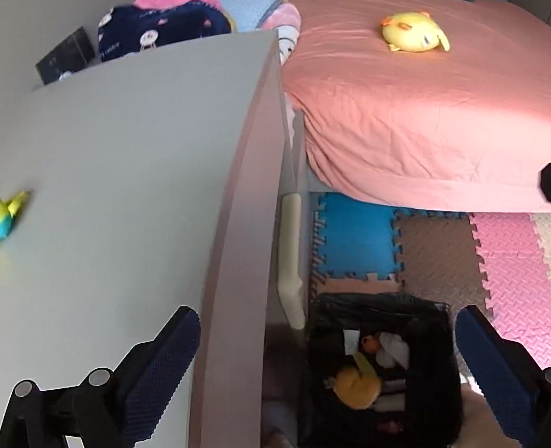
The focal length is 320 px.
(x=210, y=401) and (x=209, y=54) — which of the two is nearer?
(x=210, y=401)

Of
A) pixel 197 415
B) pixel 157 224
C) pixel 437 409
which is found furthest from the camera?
pixel 437 409

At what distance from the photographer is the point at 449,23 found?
3.232ft

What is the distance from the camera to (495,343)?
7.0 cm

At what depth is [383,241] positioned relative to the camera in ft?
3.262

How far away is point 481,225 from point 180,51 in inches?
42.06

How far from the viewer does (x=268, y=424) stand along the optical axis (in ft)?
2.355

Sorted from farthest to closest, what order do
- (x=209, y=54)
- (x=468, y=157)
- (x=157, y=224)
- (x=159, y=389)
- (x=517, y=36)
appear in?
(x=517, y=36), (x=468, y=157), (x=209, y=54), (x=157, y=224), (x=159, y=389)

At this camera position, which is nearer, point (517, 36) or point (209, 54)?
point (209, 54)

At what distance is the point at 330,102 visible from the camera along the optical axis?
0.743 m

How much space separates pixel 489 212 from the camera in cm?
96.6

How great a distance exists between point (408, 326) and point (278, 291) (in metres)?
0.421

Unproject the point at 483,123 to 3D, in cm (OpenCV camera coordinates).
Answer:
(54.5, -27.8, 67.9)

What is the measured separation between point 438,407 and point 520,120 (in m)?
0.808

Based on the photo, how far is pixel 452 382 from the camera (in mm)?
553

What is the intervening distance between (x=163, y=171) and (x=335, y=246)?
0.850m

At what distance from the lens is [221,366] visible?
169 mm

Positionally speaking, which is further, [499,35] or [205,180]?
[499,35]

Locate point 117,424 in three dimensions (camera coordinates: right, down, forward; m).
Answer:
(-0.039, 0.045, 0.056)

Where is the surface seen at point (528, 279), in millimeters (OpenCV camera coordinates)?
(841, 188, 800)

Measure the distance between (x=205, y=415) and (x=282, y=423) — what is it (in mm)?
738

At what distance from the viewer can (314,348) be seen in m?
0.666

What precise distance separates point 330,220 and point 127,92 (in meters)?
0.855
